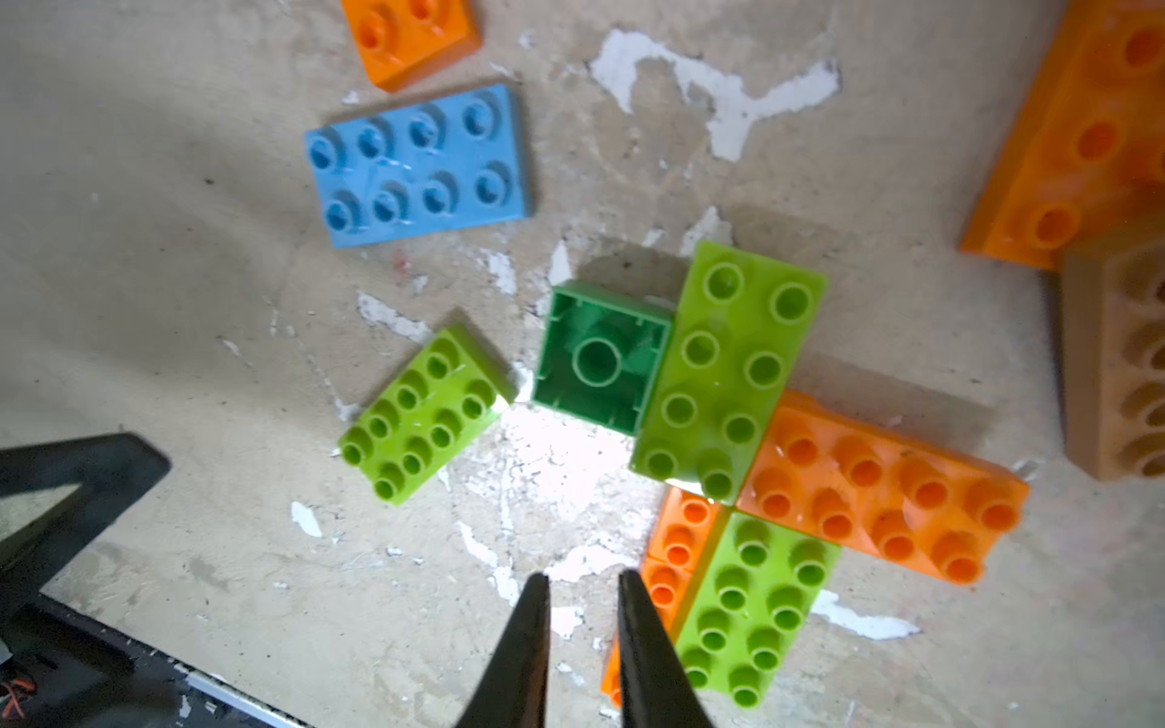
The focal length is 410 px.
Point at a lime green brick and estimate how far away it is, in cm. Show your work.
Pixel: (451, 392)
Edge pixels: (393, 382), (458, 452)
Size in the image = √((458 - 393)² + (452 - 382)²) = 96 px
Physical size ≈ 3.0 cm
Depth = focal length × physical size / size in the image = 410 × 3.0 / 96 = 12.8 cm
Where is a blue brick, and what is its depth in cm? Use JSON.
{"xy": [418, 170], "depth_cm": 11.6}
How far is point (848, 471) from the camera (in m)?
0.106
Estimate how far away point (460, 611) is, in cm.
17.5
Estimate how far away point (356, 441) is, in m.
0.143
